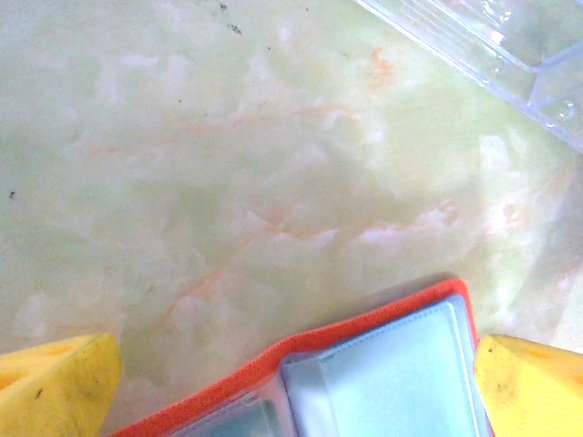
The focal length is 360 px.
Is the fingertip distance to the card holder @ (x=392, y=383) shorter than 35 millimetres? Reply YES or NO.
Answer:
NO
